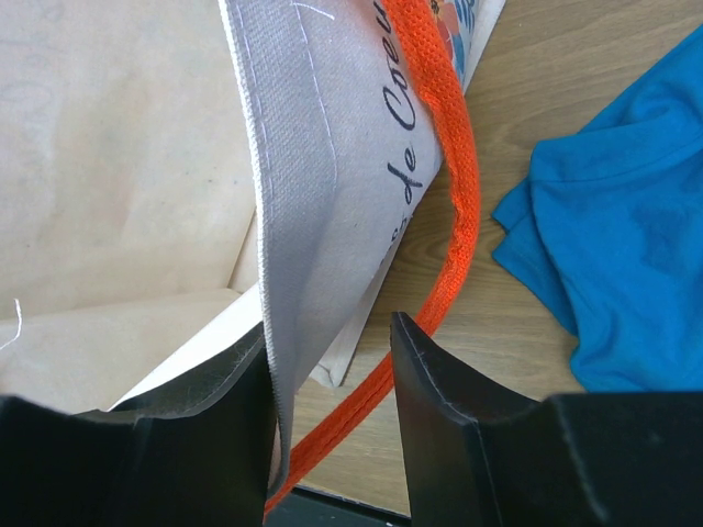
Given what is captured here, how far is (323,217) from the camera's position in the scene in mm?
103

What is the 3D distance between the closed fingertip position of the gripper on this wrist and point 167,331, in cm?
16.8

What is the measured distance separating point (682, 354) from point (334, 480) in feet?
0.817

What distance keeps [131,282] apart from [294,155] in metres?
0.263

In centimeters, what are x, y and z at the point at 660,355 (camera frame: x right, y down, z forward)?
(15.4, 4.5, 21.4)

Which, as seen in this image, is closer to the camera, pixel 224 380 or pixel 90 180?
pixel 224 380

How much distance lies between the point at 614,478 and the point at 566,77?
0.926 feet

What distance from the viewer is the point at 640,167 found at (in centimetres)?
21.5

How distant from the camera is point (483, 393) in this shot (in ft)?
0.255

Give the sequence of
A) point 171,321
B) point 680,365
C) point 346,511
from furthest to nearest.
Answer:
point 346,511, point 171,321, point 680,365

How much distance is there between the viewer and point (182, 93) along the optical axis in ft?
0.938

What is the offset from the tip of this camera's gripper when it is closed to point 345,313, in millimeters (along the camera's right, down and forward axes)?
(3, -4, -9)

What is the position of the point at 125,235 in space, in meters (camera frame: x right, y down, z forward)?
(-0.156, -0.021, 0.293)

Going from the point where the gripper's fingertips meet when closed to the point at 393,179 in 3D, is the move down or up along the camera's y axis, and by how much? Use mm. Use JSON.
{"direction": "up", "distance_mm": 46}

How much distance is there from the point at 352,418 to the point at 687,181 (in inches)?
7.98

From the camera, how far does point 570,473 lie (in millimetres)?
34

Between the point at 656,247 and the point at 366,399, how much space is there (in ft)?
0.572

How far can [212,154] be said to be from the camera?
0.318 metres

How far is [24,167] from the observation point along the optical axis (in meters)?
0.234

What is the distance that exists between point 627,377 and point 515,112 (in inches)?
6.58

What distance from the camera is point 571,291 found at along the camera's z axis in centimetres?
22.2

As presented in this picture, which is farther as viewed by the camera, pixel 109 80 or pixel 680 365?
pixel 109 80

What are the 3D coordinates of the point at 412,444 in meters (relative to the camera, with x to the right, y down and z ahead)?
(0.013, 0.041, 0.099)

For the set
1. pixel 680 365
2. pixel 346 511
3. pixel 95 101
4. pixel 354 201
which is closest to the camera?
pixel 354 201

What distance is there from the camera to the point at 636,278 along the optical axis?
225 millimetres

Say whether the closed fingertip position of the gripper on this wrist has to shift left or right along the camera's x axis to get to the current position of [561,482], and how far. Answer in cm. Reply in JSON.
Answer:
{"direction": "right", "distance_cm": 2.3}
